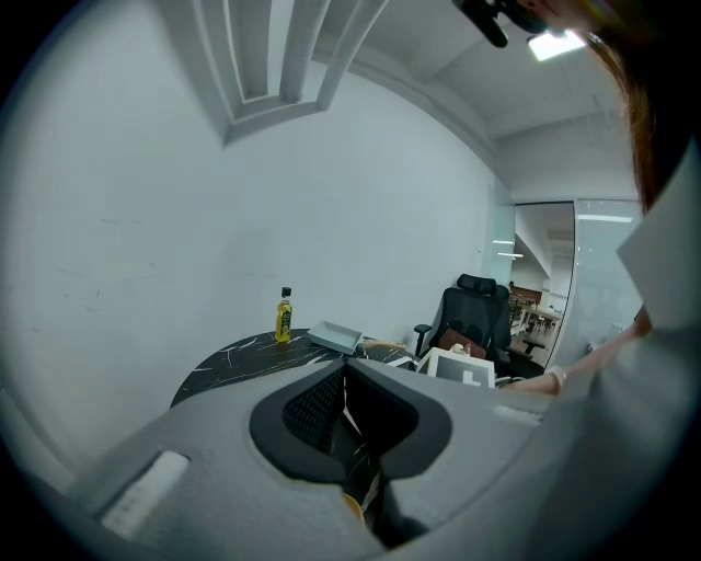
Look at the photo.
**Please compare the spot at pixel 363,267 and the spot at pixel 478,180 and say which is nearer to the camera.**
the spot at pixel 363,267

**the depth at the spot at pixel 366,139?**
93 cm

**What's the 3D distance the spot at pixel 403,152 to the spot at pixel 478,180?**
116 cm

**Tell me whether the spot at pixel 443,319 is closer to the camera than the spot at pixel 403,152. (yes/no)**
no

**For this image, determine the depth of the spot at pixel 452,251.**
137 cm

